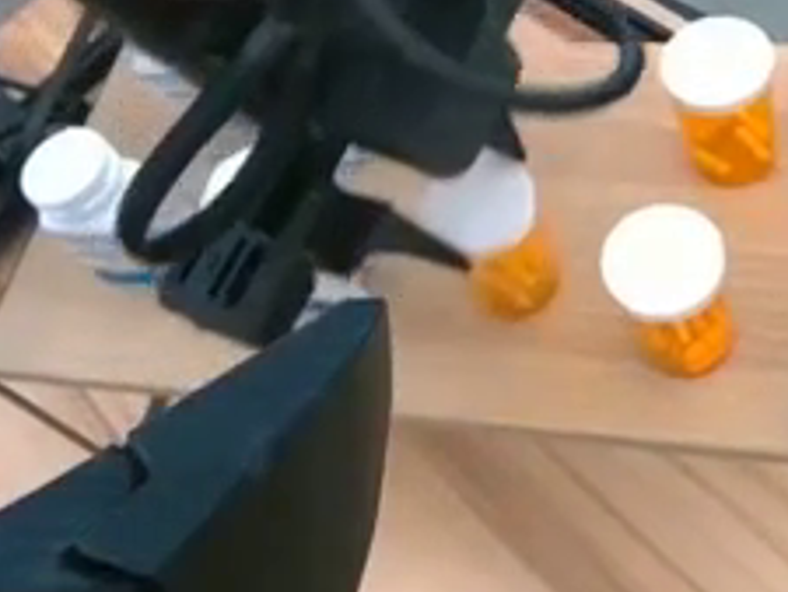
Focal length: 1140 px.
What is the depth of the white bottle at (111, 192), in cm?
48.5
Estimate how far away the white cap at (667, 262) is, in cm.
41.2
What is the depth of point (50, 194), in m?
0.473
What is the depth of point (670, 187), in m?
0.504
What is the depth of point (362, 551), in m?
0.096
